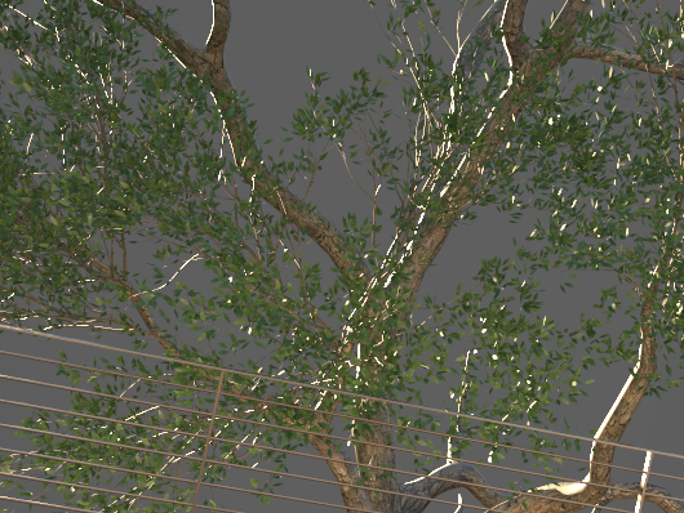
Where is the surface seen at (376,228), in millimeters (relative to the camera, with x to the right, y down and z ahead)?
(262, -202, 8486)

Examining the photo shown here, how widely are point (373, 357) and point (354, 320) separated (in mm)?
677

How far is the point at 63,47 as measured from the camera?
9875 millimetres

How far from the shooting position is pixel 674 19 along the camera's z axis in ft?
24.1

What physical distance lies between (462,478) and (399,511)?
1295 millimetres

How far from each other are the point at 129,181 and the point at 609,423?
14.4 ft

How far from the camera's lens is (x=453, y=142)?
7.00m

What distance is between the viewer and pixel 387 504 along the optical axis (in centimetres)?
1223

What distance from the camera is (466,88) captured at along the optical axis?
1389 centimetres

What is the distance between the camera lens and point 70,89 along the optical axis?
940 centimetres

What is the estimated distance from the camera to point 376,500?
12209 mm

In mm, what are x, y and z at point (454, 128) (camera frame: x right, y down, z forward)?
(705, -796, 7105)

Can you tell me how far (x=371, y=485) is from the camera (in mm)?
12237

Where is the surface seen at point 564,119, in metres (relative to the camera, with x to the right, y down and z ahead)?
(1.49, -0.93, 7.60)

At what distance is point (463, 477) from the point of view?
13343 millimetres
